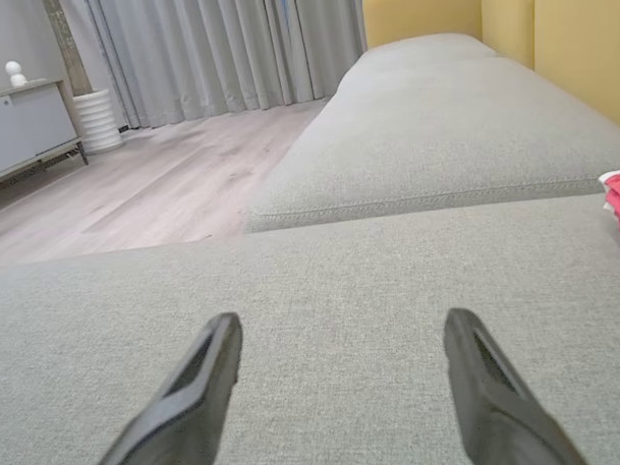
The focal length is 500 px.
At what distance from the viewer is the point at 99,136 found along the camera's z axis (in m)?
3.32

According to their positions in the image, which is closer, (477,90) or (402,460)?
(402,460)

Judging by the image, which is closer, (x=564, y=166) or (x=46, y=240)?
(x=564, y=166)

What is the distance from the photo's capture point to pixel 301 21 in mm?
3605

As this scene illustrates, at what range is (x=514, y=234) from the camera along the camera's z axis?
0.37 metres

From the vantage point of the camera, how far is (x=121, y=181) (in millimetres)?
2532

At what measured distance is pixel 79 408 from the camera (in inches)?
10.78

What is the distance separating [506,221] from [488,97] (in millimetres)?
588

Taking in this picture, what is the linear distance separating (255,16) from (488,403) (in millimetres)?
3888

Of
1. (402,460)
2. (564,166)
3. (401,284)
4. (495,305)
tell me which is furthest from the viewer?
(564,166)

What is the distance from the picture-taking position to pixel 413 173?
0.65 metres

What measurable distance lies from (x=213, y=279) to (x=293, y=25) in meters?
3.54

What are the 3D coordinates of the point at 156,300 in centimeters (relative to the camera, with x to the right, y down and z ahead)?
(-11.4, 5.1, 37.5)

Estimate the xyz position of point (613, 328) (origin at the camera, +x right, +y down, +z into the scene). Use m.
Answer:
(0.157, 0.049, 0.247)

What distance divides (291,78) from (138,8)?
3.867ft

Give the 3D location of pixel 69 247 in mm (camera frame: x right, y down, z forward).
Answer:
(-823, 55, 1763)

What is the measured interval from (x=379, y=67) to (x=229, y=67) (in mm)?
2394

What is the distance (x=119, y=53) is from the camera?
3.91 metres

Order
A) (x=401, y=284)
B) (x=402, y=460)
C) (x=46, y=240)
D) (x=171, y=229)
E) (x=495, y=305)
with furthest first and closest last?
(x=46, y=240), (x=171, y=229), (x=401, y=284), (x=495, y=305), (x=402, y=460)

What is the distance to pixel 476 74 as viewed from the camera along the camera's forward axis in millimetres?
1146

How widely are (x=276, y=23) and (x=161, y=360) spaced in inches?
144.93

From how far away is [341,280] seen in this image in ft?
1.12

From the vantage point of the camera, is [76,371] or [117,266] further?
[117,266]
